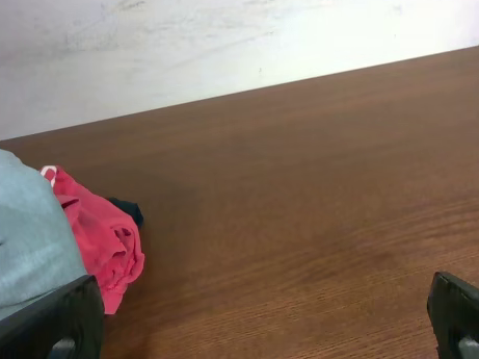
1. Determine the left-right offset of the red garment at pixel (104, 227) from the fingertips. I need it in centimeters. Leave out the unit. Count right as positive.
-13.2
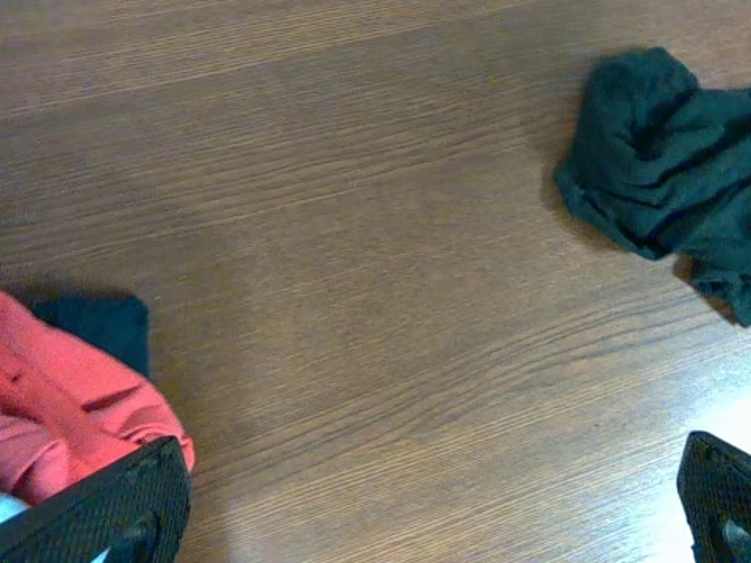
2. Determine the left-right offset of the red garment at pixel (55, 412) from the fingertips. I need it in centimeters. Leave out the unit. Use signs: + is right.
-18.8
